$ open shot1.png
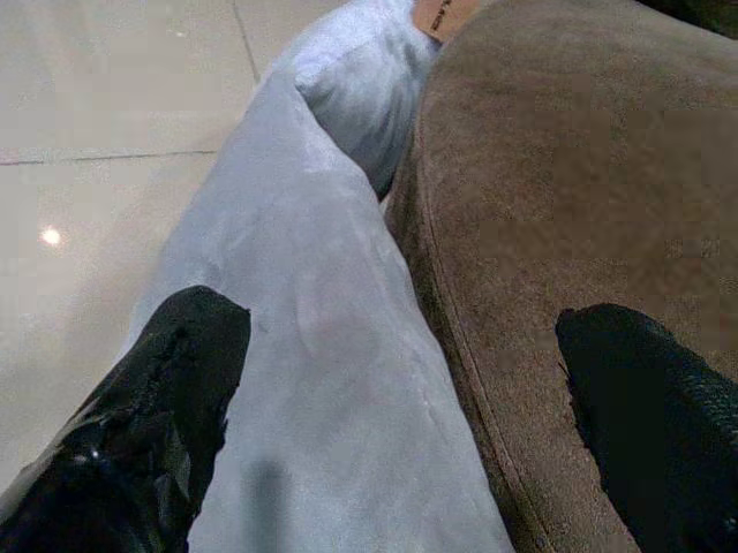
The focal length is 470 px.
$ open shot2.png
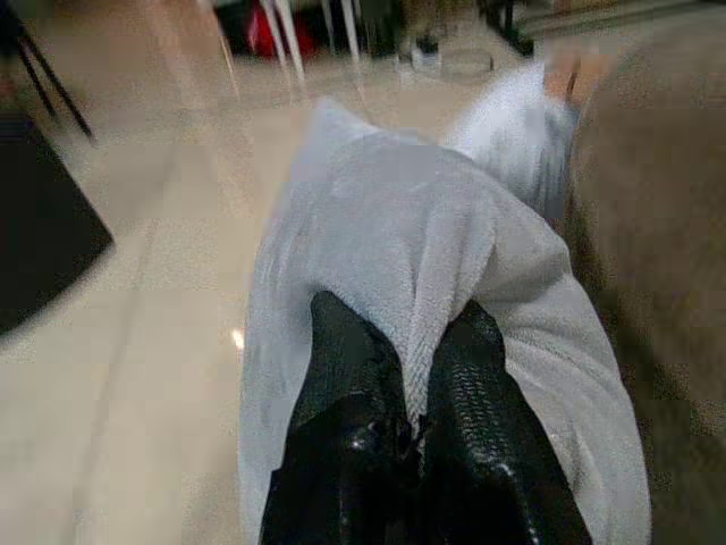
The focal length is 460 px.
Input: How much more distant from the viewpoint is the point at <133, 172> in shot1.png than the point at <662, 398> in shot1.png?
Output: approximately 62.9 centimeters
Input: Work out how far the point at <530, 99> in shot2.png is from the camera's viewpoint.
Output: approximately 39.7 centimeters
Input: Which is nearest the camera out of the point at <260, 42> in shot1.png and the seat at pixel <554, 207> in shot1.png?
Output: the seat at pixel <554, 207> in shot1.png
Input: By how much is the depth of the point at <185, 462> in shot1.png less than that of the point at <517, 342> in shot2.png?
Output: 4.3 centimeters
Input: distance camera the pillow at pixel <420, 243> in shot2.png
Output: approximately 8.2 centimeters
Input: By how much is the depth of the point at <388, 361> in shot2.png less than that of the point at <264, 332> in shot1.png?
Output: 11.9 centimeters
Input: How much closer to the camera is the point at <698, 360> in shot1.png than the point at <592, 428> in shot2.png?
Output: 2.3 centimeters
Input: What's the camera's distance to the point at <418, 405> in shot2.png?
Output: approximately 6.3 centimeters
